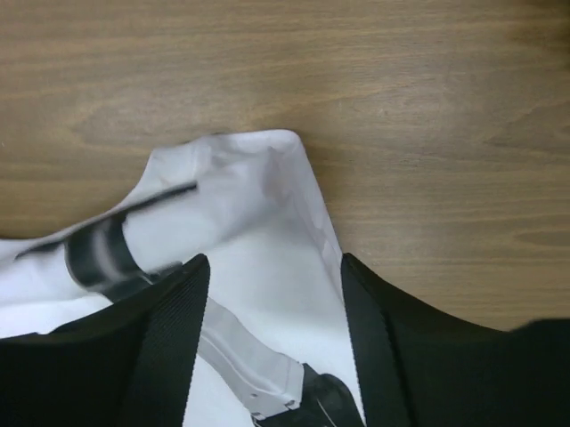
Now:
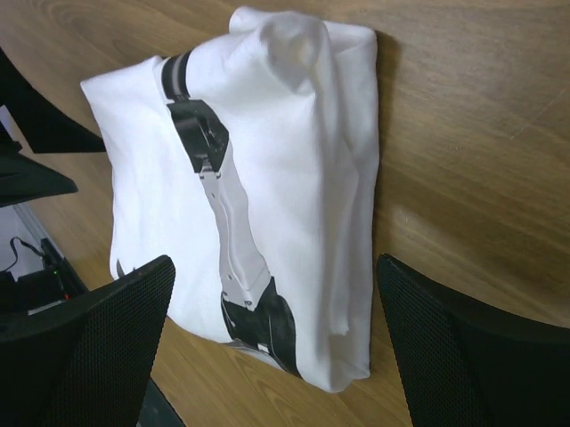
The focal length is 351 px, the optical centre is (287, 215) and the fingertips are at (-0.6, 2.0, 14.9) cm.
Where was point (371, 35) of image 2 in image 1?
[294, 134]
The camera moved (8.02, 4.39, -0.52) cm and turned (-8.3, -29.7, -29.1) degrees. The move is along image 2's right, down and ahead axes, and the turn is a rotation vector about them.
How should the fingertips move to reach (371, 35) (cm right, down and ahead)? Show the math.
In image 1: (294, 134)
Lens distortion: small
Corrected for the turn = (294, 134) rotated by (8.3, 29.7, 29.1) degrees = (562, 128)
Shift in x = 562 - 371 = 191 px
Pixels from centre = 562 - 287 = 275 px
Depth = (focal length * move right - pixels from centre * move ahead) / shift = (351 * 8.02 - 275 * (-0.52)) / 191 = (2815.02 - (-143)) / 191 = 2958.02 / 191 = 15.5 cm
Right of the camera ≈ 3.8 cm
Down from the camera ≈ -8.1 cm
From the fingertips = (right, down, depth) - fingertips = (3.8, -8.1, 15.5) - (-0.6, 2.0, 14.9) = (4.4, -10.1, 0.6) cm
Is that point where the fingertips would close? no
